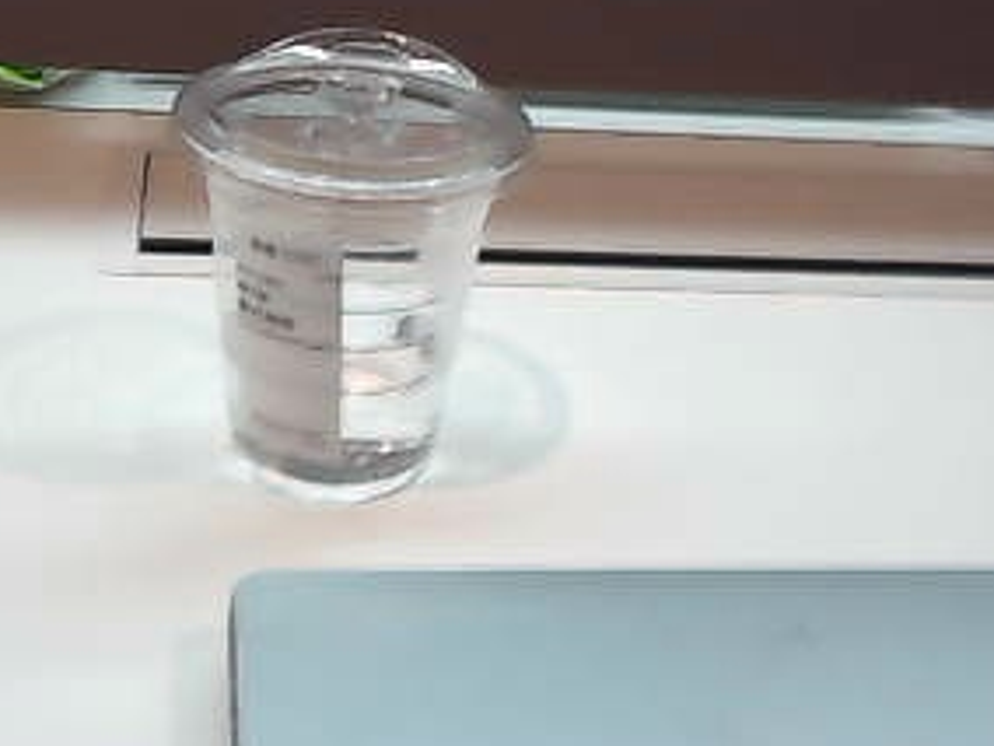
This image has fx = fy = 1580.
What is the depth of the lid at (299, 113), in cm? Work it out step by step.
Actual size ≈ 9.0 cm
Edges: (176, 113), (523, 113)
Apparent size = 523 - 176 = 347 px
Distance from the camera = focal length * actual size / apparent size = 1580 * 9.0 / 347 = 41.0 cm
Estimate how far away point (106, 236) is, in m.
0.573
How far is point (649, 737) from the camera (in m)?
0.334
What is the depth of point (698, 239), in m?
0.614
